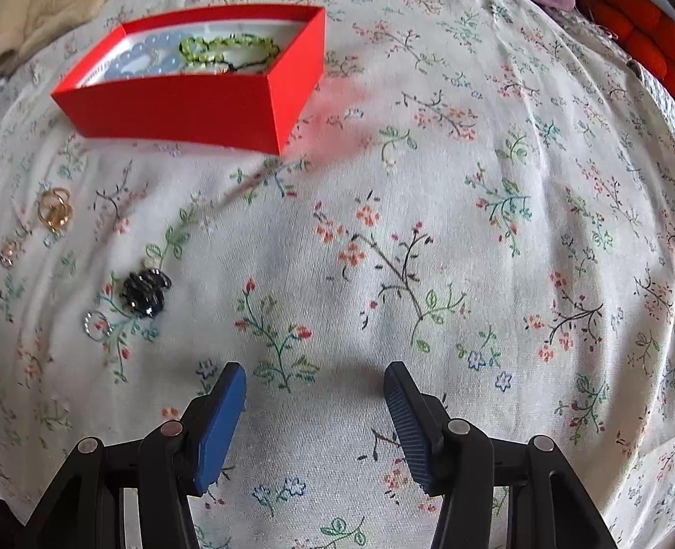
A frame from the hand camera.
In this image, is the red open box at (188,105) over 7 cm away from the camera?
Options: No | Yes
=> Yes
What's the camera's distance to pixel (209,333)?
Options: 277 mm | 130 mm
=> 130 mm
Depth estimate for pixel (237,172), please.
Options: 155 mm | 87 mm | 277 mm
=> 155 mm
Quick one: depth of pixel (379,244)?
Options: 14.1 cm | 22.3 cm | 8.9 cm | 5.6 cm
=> 14.1 cm
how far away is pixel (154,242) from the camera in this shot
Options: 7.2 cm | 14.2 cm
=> 14.2 cm
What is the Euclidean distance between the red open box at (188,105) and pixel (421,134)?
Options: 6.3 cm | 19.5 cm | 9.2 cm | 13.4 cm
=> 13.4 cm
